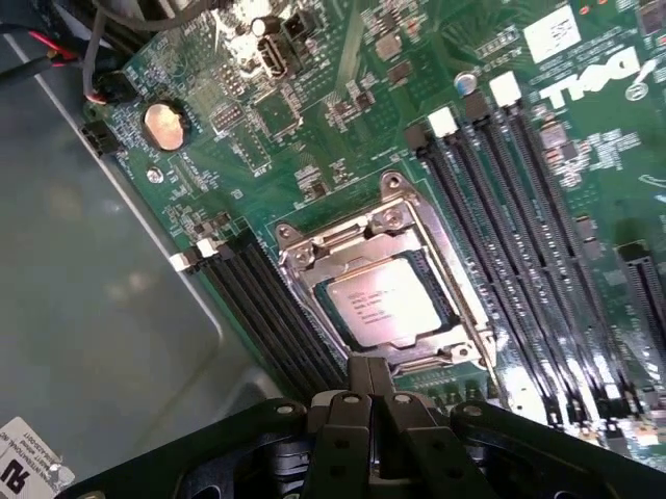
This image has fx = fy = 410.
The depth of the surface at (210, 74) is sixteen centimetres.
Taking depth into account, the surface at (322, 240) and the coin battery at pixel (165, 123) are eight centimetres apart.
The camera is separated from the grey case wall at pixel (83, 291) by seventeen centimetres.
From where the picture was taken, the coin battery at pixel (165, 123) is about eighteen centimetres away.
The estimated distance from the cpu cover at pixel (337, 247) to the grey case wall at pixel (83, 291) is eleven centimetres.
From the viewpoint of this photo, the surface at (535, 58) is thirteen centimetres away.
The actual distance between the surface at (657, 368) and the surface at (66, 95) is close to twenty-eight centimetres.
